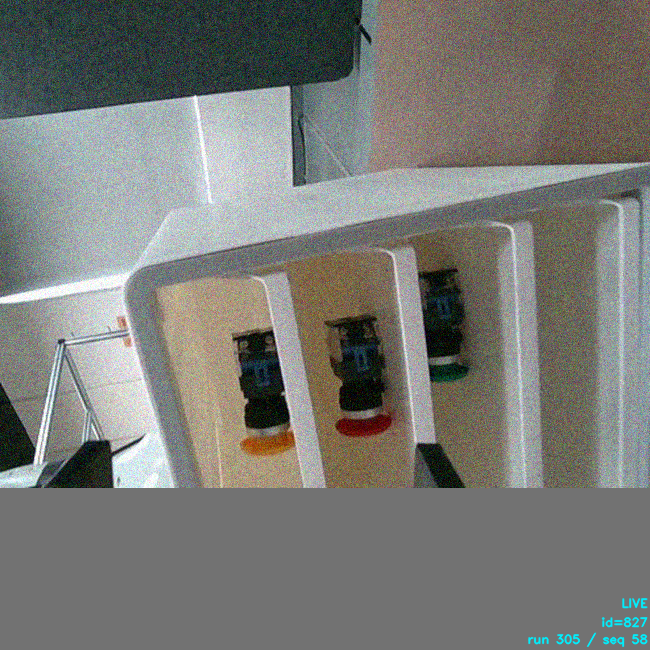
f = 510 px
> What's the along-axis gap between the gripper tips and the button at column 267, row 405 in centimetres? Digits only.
15.9
